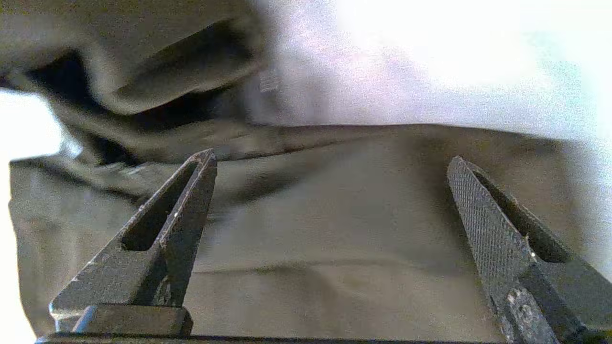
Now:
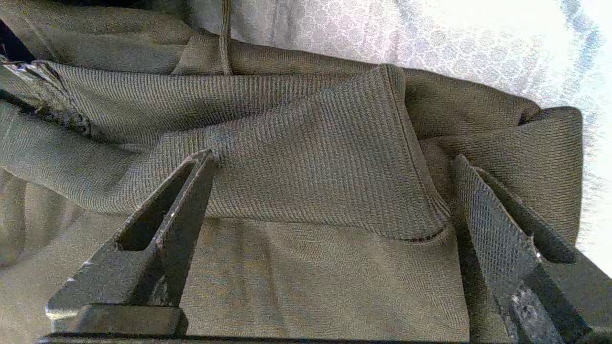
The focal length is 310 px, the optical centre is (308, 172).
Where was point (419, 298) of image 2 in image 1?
[461, 316]
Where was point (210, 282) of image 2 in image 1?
[284, 321]
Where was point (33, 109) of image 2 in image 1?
[137, 197]
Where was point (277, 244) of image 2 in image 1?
[335, 283]
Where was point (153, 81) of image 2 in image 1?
[225, 166]
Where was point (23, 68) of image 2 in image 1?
[133, 169]
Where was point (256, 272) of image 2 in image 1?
[321, 309]
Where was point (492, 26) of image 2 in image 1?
[482, 82]
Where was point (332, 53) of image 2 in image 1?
[357, 121]
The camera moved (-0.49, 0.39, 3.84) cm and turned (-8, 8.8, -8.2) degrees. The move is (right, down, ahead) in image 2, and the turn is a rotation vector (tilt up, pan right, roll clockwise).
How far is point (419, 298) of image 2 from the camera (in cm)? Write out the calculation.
In image 1: (461, 316)
Lens distortion: small
With the camera's turn undone = (461, 316) rotated by (8, -8.8, 8.2) degrees = (383, 275)
Shift in x = 383 - 419 = -36 px
Pixels from centre = 383 - 308 = 75 px
Depth = (focal length * move right - pixels from centre * move ahead) / shift = (310 * (-0.49) - 75 * 3.84) / (-36) = (-151.9 - 288) / (-36) = -439.9 / (-36) = 12.2 cm
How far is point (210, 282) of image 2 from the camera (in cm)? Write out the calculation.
In image 1: (284, 321)
Lens distortion: small
With the camera's turn undone = (284, 321) rotated by (8, -8.8, 8.2) degrees = (220, 266)
Shift in y = 266 - 282 = -16 px
Pixels from centre = 266 - 172 = 94 px
Depth = (focal length * move down - pixels from centre * move ahead) / shift = (310 * 0.39 - 94 * 3.84) / (-16) = (120.9 - 360.96) / (-16) = -240.06 / (-16) = 15.0 cm
